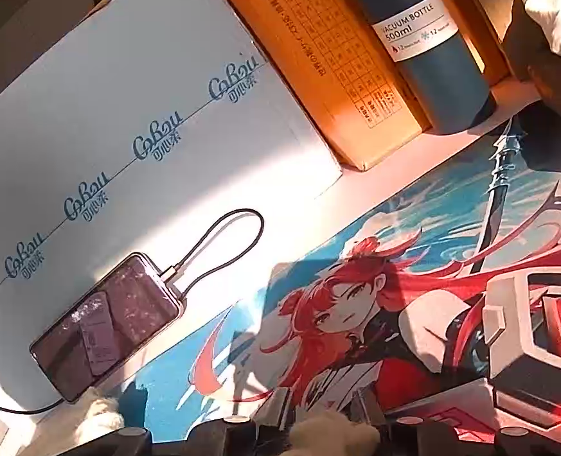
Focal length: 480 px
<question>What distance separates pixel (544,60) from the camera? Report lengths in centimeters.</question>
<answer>It's 32.6 centimeters away.</answer>
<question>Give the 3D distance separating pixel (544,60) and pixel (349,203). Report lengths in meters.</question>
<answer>Approximately 0.207 meters.</answer>
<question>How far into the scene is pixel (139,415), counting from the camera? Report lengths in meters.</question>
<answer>0.321 meters from the camera.</answer>
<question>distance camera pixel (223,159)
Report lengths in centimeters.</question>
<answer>44.6 centimeters from the camera.</answer>
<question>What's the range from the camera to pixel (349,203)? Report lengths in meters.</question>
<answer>0.411 meters, roughly.</answer>
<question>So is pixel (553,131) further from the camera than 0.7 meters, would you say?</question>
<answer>No.</answer>
